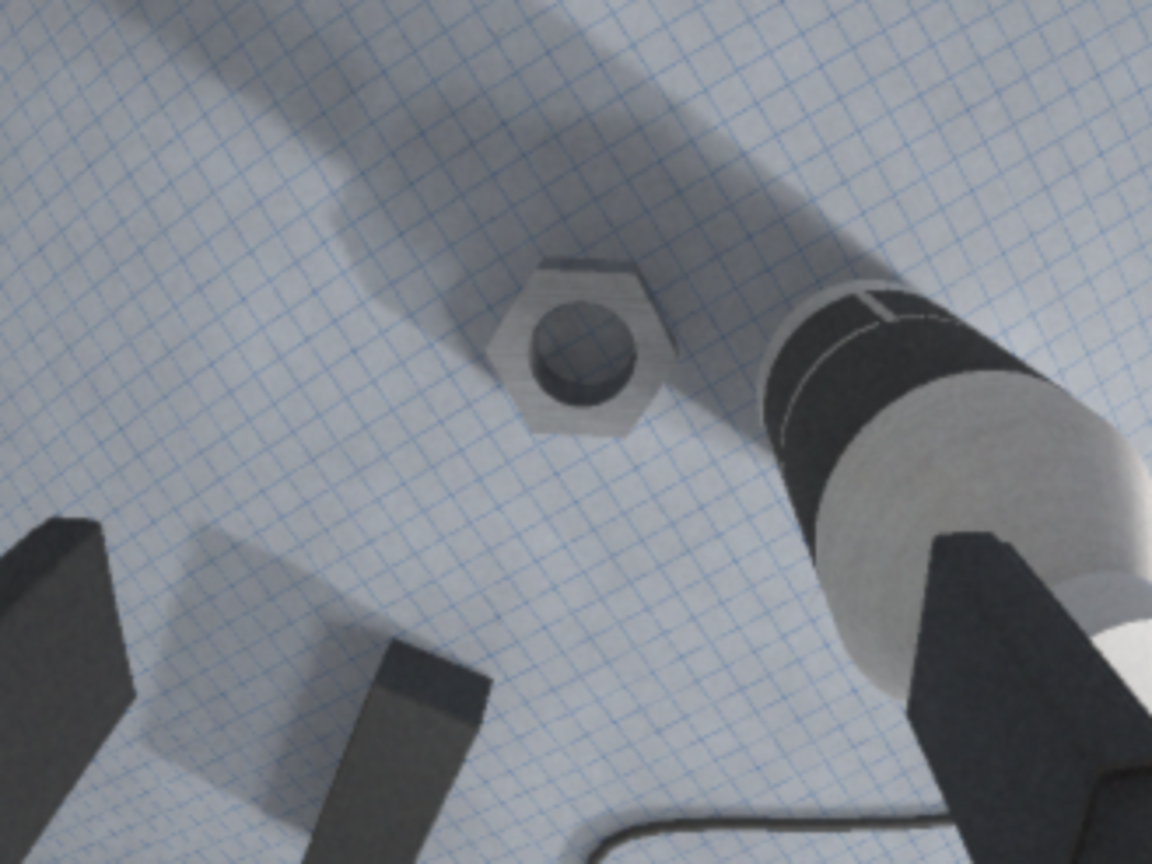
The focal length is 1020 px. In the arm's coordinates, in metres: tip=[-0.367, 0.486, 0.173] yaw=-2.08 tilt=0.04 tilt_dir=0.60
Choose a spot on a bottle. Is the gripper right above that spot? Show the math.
Bottle: pixel (968, 456)
Where the gripper would land: (584, 333)
Offset right in the image ~ 0.060 m
Offset up in the image ~ 0.009 m (measured parallel to the ground, though from here the point appears below the landing spot)
Image right, in the arm's axes = (cos(yaw), sin(yaw)) = (cos(-2.08), sin(-2.08)) = (-0.487, -0.873)
Image up, in the arm's axes = (-sin(yaw), cos(yaw)) = (0.873, -0.487)
Move = offset right * image right + offset up * image up = 0.060 * (-0.487, -0.873) + 0.009 * (0.873, -0.487) = (-0.021, -0.057) m
Goal = tip + move = (-0.367, 0.486) + (-0.021, -0.057) = (-0.388, 0.429) m
Length of the move = sqrt((-0.021)**2 + (-0.057)**2) = 0.061 m
Lined up (within 0.02 m)? 0.061 >= 0.02, so no
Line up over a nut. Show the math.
Nut: pixel (583, 400)
Where the gripper would land: (584, 333)
Offset right in the image ~ 0.000 m
Offset up in the image ~ -0.013 m
Image right, in the arm's axes = (cos(yaw), sin(yaw)) = (cos(-2.08), sin(-2.08)) = (-0.487, -0.873)
Image up, in the arm's axes = (-sin(yaw), cos(yaw)) = (0.873, -0.487)
Move = offset right * image right + offset up * image up = 0.000 * (-0.487, -0.873) + (-0.013) * (0.873, -0.487) = (-0.011, 0.006) m
Goal = tip + move = (-0.367, 0.486) + (-0.011, 0.006) = (-0.378, 0.492) m
Length of the move = sqrt((-0.011)**2 + 0.006**2) = 0.013 m
Lined up to begin with (within 0.02 m)? 0.013 < 0.02, so yes
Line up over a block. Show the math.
Block: pixel (393, 781)
Where the gripper would land: (584, 333)
Offset right in the image ~ -0.051 m
Offset up in the image ~ -0.118 m
Image right, in the arm's axes = (cos(yaw), sin(yaw)) = (cos(-2.08), sin(-2.08)) = (-0.487, -0.873)
Image up, in the arm's axes = (-sin(yaw), cos(yaw)) = (0.873, -0.487)
Move = offset right * image right + offset up * image up = -0.051 * (-0.487, -0.873) + (-0.118) * (0.873, -0.487) = (-0.078, 0.102) m
Goal = tip + move = (-0.367, 0.486) + (-0.078, 0.102) = (-0.445, 0.588) m
Length of the move = sqrt((-0.078)**2 + 0.102**2) = 0.128 m
Lined up to begin with (within 0.02 m)? 0.128 >= 0.02, so no
